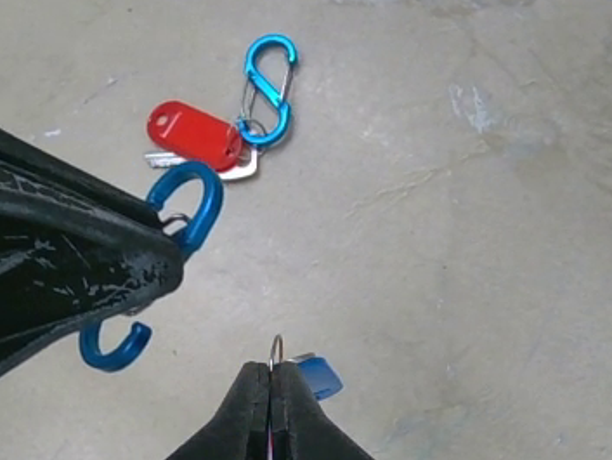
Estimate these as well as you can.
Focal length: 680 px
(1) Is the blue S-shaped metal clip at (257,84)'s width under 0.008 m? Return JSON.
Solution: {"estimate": false}
